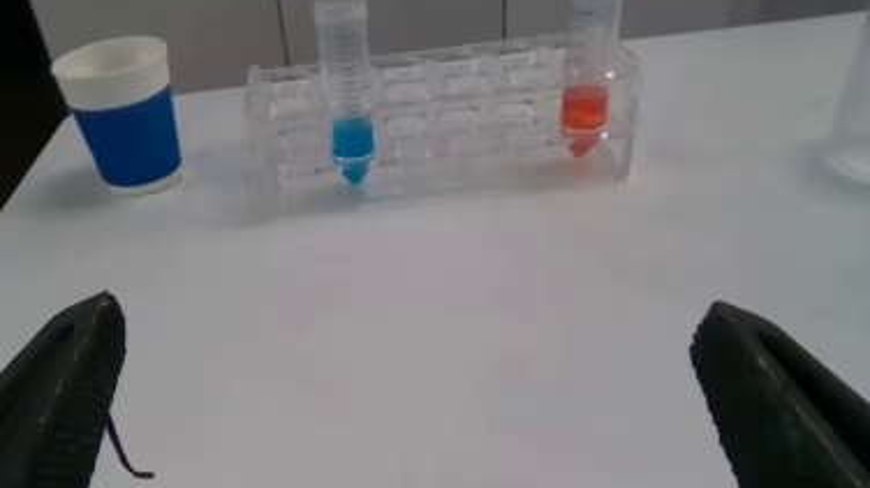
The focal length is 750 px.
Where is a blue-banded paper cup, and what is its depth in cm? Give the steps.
Pixel: (116, 119)
Endpoints: (106, 39), (127, 193)
Apparent size = √((127 - 106)² + (193 - 39)²) = 155 px
Physical size ≈ 10.8 cm
Depth = focal length · physical size / apparent size = 750 · 10.8 / 155 = 52.3 cm
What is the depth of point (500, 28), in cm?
135.8
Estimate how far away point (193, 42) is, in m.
1.291
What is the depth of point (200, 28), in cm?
128.2
